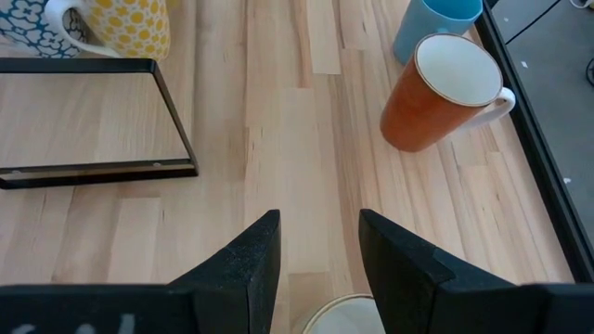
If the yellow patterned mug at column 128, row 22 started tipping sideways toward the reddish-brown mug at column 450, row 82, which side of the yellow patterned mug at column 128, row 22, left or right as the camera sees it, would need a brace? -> Right
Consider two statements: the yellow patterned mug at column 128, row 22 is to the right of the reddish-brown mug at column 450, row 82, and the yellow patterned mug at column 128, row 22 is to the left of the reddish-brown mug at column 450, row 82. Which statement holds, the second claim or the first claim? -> The second claim
